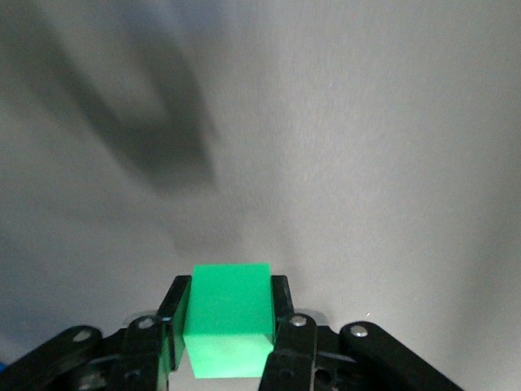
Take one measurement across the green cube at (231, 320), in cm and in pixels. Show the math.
Real span ~ 3.3 cm
Opposite edges: (185, 322), (272, 320)
Apparent span = sqrt((272 - 185)**2 + (322 - 320)**2) = 87 px
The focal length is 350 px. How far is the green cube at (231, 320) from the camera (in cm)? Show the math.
Distance = focal length * real span / apparent span = 350 * 3.3 / 87 = 13.3 cm
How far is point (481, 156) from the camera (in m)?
0.210
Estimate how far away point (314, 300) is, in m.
0.295
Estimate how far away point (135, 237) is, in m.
0.219
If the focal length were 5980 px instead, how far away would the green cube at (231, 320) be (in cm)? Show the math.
Distance = focal length * real span / apparent span = 5980 * 3.3 / 87 = 226.8 cm
